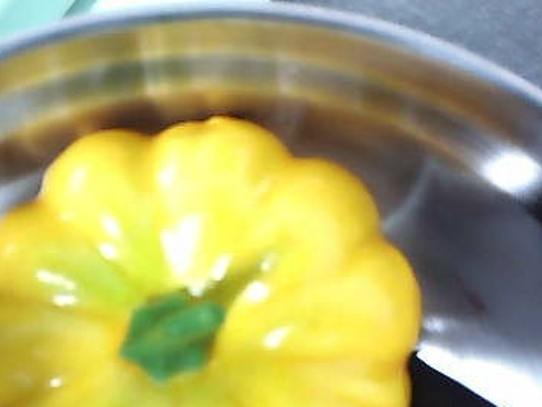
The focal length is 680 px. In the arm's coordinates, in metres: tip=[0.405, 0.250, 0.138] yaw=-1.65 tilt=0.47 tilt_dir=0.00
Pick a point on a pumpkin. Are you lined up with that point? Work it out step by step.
Pumpkin: at (188, 345)
Going straight down, the gripper lands at: (189, 379)
Error right in the picture ≈ -0.001 m
Error up in the picture ≈ 0.007 m
Picture right, in the arm's axes = (cos(yaw), sin(yaw)) = (cos(-1.65), sin(-1.65)) = (-0.079, -0.997)
Picture up, in the arm's axes = (-sin(yaw), cos(yaw)) = (0.997, -0.079)
Move = error right * picture right + error up * picture up = -0.001 * (-0.079, -0.997) + 0.007 * (0.997, -0.079) = (0.007, 0.000) m
Goal = tip + move = (0.405, 0.250) + (0.007, 0.000) = (0.412, 0.250) m
Distance to move = sqrt(0.007^2 + 0.000^2) = 0.007 m
Lined up (within 0.02 m)? 0.007 < 0.02, so yes
